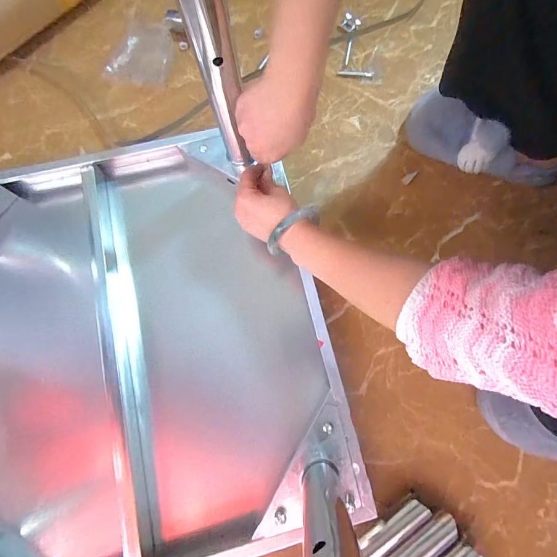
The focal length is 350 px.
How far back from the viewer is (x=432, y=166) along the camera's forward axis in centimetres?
49.3

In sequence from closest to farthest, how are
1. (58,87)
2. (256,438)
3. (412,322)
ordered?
(412,322) → (256,438) → (58,87)

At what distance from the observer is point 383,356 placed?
1.434 ft

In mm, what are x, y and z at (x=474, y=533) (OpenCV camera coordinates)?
(218, 281, 388)

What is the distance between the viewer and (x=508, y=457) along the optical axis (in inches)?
15.65

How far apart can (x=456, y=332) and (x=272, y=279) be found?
0.331 m

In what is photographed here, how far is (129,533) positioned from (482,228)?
56.8 centimetres

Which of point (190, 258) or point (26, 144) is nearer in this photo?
point (190, 258)

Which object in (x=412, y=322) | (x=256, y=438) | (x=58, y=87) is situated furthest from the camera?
(x=58, y=87)

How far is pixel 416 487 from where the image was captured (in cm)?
40.8

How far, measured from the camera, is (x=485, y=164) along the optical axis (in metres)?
0.421

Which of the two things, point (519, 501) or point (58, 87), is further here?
point (58, 87)

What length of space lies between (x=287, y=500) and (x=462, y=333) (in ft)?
0.863

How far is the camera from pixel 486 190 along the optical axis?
47.9cm

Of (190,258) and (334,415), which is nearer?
(334,415)

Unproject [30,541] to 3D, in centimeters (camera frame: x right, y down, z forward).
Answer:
(-29.2, 31.3, 47.0)

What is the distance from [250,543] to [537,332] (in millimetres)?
340

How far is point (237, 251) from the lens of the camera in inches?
20.37

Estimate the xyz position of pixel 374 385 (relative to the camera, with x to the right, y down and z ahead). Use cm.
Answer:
(12.0, 13.0, 43.1)

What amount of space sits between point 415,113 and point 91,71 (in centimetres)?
49.3

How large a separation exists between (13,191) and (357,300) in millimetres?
486

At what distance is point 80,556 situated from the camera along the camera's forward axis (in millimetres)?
628

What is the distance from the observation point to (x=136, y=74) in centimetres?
53.7
